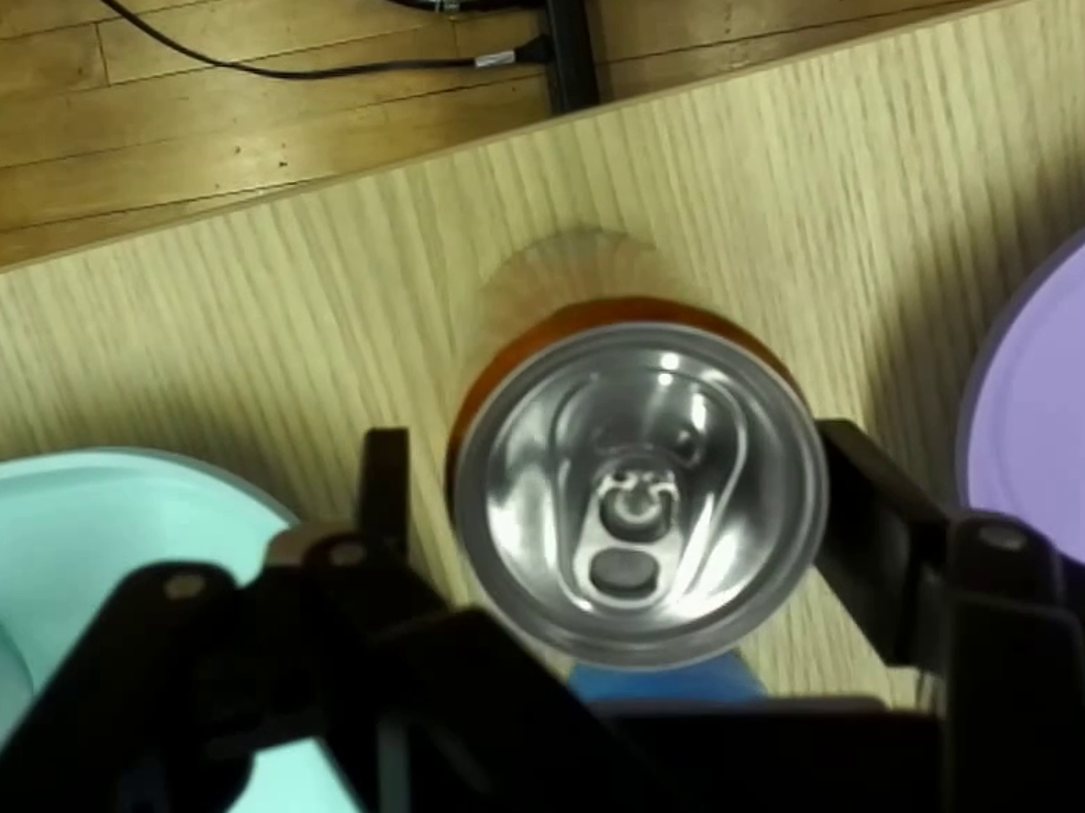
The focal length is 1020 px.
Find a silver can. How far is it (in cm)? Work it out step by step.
Position in the image: (637, 457)
Opposite edges: (458, 417), (824, 499)
Size in pixels = √((824 - 458)² + (499 - 417)²) = 375 px
Real size ≈ 5.3 cm
Distance from the camera = focal length × real size / size in pixels = 1020 × 5.3 / 375 = 14.4 cm
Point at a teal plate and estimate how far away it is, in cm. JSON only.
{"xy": [13, 541], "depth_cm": 27.1}
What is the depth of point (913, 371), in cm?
24.4
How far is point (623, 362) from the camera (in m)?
0.14
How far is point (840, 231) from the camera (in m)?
0.24
